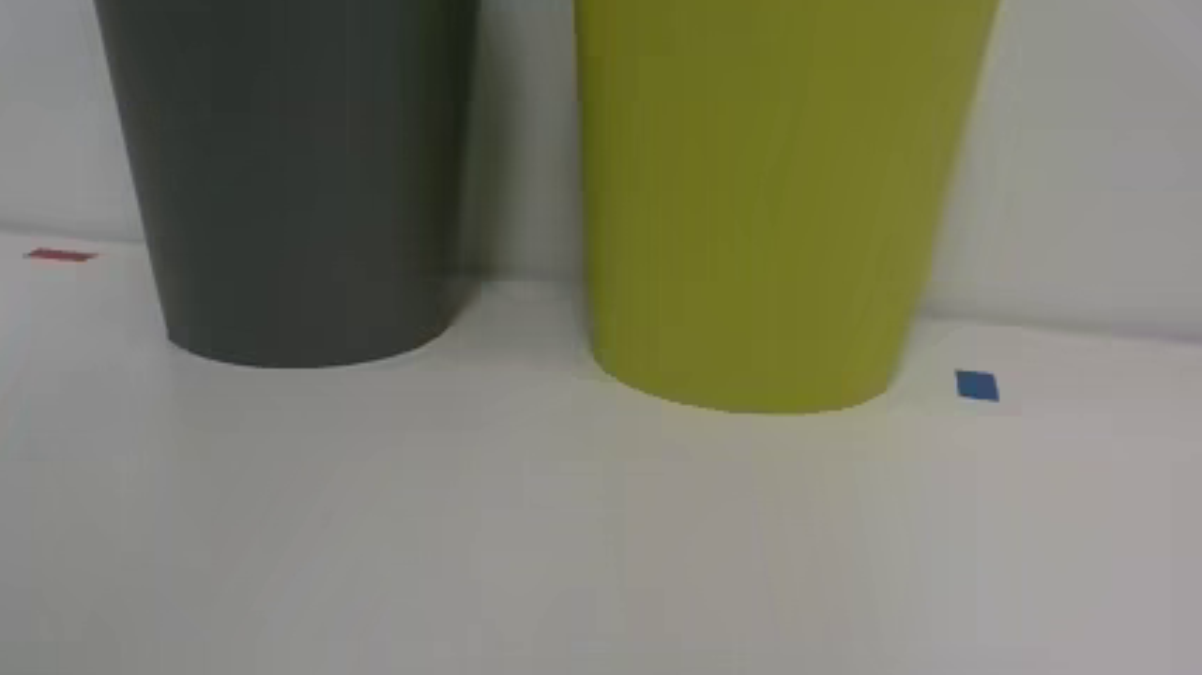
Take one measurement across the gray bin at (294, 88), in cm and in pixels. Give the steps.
True size ≈ 16.4 cm
Opposite edges: (118, 103), (464, 116)
Apparent size = √((464 − 118)² + (116 − 103)²) = 346 px
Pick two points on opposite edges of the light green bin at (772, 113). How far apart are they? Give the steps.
True size ≈ 16.6 cm
Opposite edges: (584, 132), (961, 132)
Apparent size = 961 − 584 = 377 px
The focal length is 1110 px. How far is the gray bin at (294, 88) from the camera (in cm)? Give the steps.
Distance = focal length × true size ÷ apparent size = 1110 × 16.4 ÷ 346 = 52.6 cm
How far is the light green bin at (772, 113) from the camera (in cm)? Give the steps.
Distance = focal length × true size ÷ apparent size = 1110 × 16.6 ÷ 377 = 48.9 cm
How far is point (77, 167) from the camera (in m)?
0.740
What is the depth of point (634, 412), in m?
0.518
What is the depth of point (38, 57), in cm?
70.6
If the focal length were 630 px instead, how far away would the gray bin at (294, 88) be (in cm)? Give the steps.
Distance = focal length × true size ÷ apparent size = 630 × 16.4 ÷ 346 = 29.9 cm
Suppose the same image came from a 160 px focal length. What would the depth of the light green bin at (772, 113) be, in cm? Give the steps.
Distance = focal length × true size ÷ apparent size = 160 × 16.6 ÷ 377 = 7.0 cm
